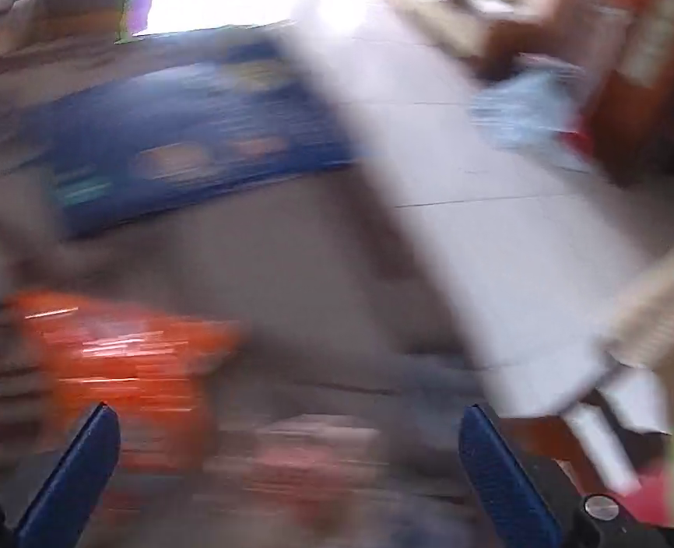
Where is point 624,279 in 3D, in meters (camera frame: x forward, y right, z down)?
(1.591, 1.100, 0.017)

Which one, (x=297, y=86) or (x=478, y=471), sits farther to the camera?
(x=297, y=86)

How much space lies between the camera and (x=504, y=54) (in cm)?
219.0

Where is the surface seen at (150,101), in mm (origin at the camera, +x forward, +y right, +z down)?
(381, -162, -154)

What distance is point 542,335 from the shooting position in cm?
132.5

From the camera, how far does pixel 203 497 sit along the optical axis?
0.216 meters

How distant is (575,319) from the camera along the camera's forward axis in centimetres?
140.1

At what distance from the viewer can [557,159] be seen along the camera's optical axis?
6.313 ft

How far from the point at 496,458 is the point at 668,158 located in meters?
2.599

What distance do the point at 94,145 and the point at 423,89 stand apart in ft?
6.432

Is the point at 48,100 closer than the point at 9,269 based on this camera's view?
No

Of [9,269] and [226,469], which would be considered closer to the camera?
[226,469]

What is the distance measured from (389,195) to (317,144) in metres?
0.074

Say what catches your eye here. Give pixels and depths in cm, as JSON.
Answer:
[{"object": "orange wrapper", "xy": [127, 365], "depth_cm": 19.8}]

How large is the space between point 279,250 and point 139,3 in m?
1.782

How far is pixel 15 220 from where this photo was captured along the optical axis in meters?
0.286

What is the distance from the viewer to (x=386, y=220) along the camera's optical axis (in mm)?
365

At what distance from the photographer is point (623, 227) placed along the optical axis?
1799 millimetres
